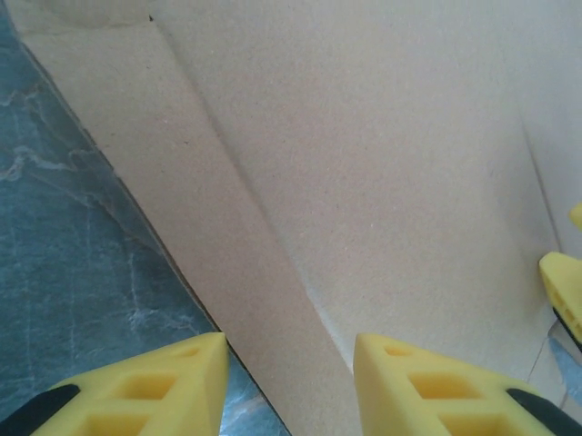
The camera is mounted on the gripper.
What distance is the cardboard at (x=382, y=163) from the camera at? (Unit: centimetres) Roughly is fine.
Close to 17 centimetres.
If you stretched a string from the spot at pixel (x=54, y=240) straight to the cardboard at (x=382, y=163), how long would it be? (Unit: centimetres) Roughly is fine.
About 14 centimetres, straight-line.
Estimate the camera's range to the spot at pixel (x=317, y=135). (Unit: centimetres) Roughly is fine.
15 centimetres or so.
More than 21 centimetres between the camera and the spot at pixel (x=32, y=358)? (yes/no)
No.
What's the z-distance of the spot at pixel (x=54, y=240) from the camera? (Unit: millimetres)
Around 96 millimetres.
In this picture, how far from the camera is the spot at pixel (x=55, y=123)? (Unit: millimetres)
98 millimetres from the camera.
